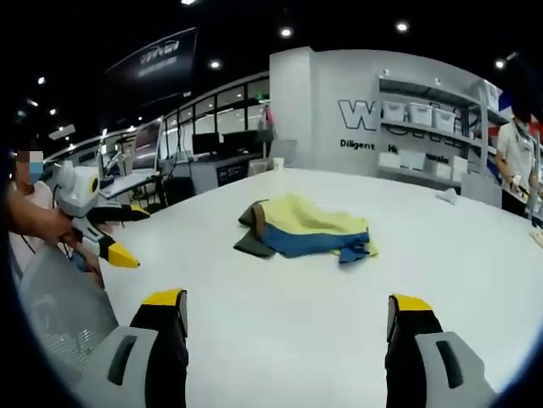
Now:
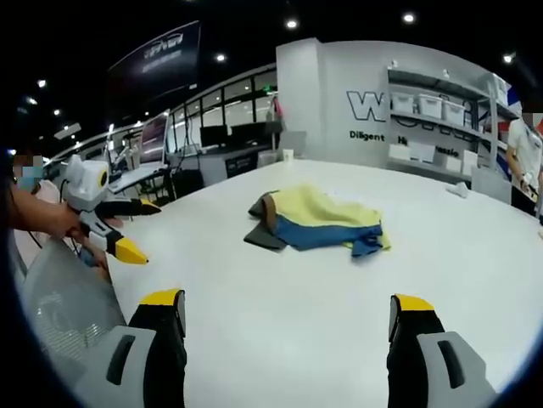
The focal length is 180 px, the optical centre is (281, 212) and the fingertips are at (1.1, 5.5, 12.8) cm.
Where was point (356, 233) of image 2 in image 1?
[344, 240]
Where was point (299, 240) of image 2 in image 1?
[287, 247]
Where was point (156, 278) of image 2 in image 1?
[148, 282]
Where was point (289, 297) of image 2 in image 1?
[279, 302]
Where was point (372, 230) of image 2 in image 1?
[359, 238]
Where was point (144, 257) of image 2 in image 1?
[136, 261]
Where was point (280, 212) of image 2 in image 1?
[269, 220]
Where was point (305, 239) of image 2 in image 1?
[293, 247]
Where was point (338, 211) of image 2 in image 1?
[326, 219]
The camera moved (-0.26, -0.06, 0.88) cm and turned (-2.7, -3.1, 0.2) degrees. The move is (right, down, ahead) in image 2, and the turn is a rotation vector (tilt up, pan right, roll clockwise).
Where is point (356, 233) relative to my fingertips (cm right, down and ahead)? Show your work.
In image 1: (344, 240)
Lens distortion: small
Without the rotation = (344, 240) rotated by (2.7, 3.1, -0.2) degrees = (355, 232)
Disparity in x = 355 − 356 = -1 px, too small to triangulate
Estimated depth ≈ 31.6 cm
Right of the camera ≈ 14.1 cm
Down from the camera ≈ 3.9 cm
Offset = (right, down, depth) − fingertips = (14.1, 3.9, 31.6) − (1.1, 5.5, 12.8) = (13.0, -1.6, 18.8) cm
If I closed now, would that point be between the fingertips? no
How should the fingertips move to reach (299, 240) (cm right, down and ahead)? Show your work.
In image 1: (287, 247)
Lens distortion: small
Without the rotation = (287, 247) rotated by (2.7, 3.1, -0.2) degrees = (297, 238)
Disparity in x = 297 − 299 = -2 px, too small to triangulate
Estimated depth ≈ 33.4 cm
Right of the camera = (x − centre x) × depth ÷ focal length = (299 − 281) × 33.4 ÷ 180 = 3.3 cm
Down from the camera = (y − centre y) × depth ÷ focal length = (240 − 212) × 33.4 ÷ 180 = 5.2 cm
Offset = (right, down, depth) − fingertips = (3.3, 5.2, 33.4) − (1.1, 5.5, 12.8) = (2.2, -0.3, 20.6) cm
If I closed now, would that point be between the fingertips? no
